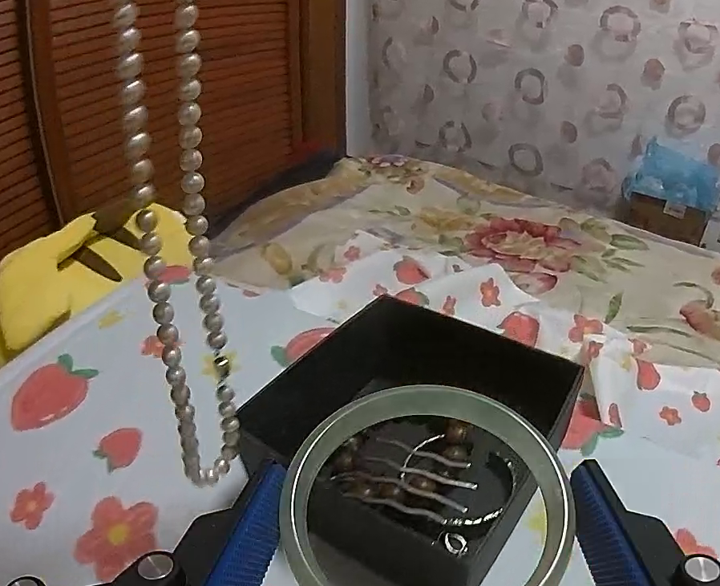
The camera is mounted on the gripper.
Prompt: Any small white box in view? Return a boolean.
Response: false

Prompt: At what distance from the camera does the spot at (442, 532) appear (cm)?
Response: 20.9 cm

